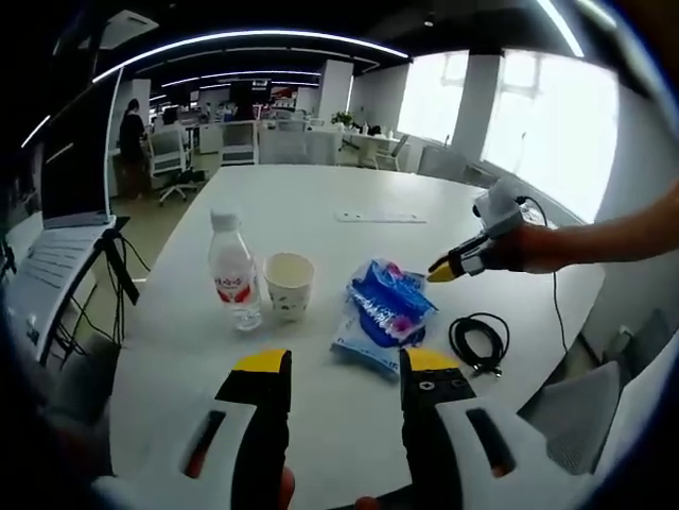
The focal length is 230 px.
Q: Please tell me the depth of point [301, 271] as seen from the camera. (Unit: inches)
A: About 12.3 inches
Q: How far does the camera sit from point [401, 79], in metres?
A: About 3.838 metres
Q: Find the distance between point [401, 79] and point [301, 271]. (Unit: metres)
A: About 5.500 metres
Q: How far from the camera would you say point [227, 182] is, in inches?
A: About 30.1 inches
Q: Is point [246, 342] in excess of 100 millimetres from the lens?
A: Yes
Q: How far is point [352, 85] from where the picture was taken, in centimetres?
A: About 581.4 centimetres
